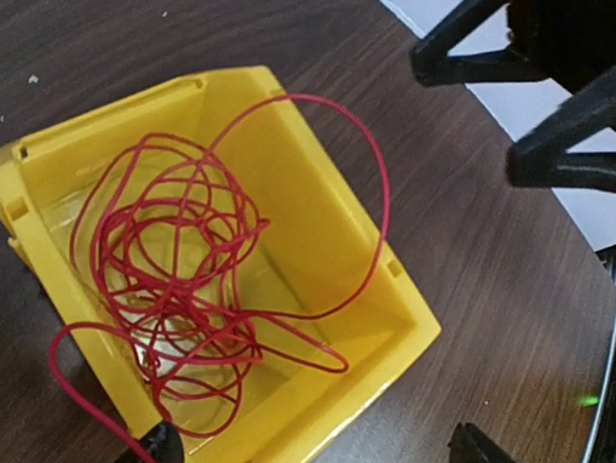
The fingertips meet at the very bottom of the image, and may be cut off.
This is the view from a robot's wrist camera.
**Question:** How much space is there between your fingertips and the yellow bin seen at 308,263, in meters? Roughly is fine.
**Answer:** 0.11 meters away.

